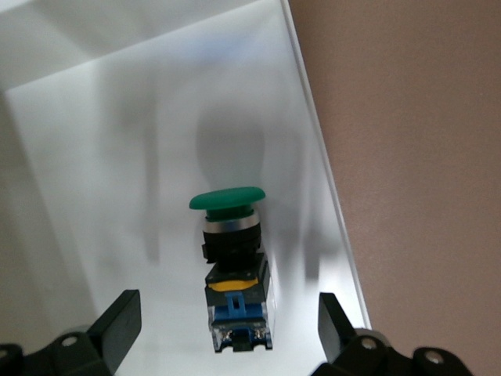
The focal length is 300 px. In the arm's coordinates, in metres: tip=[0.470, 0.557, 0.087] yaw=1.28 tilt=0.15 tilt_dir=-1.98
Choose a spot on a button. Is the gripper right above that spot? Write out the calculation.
Button: pixel (233, 265)
Where the gripper would land: (232, 299)
Error right in the image ≈ 0.004 m
Error up in the image ≈ 0.023 m
Image right, in the arm's axes = (cos(yaw), sin(yaw)) = (cos(1.28), sin(1.28)) = (0.287, 0.958)
Image up, in the arm's axes = (-sin(yaw), cos(yaw)) = (-0.958, 0.287)
Move = error right × image right + error up × image up = 0.004 × (0.287, 0.958) + 0.023 × (-0.958, 0.287) = (-0.021, 0.010) m
New position = tip + move = (0.470, 0.557) + (-0.021, 0.010) = (0.449, 0.567) m
Distance to move = √((-0.021)² + 0.010²) = 0.023 m
Lined up (within 0.02 m)? 0.023 ≥ 0.02, so no
